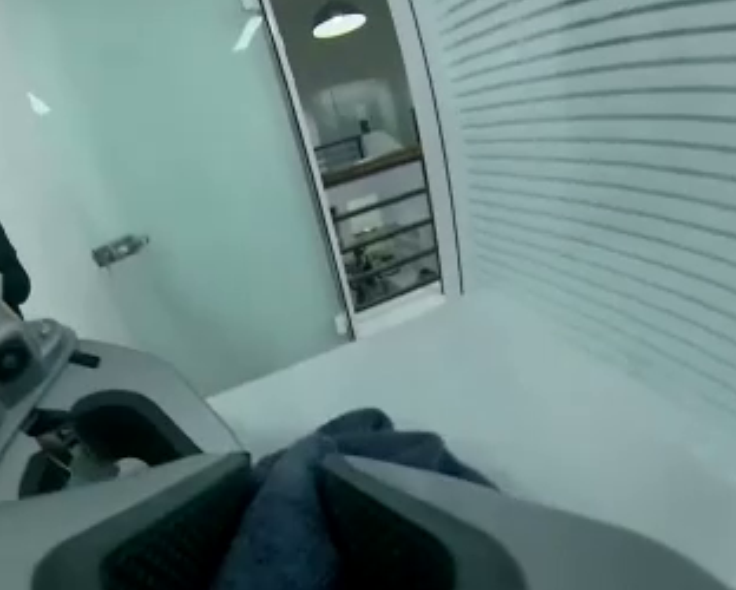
Distance (the spot at 564,359, the spot at 121,388) (inches): 9.3
Distance (the spot at 149,303, the spot at 421,404) (inches): 52.8
Distance (the spot at 616,300, the spot at 385,192) (inches): 71.1
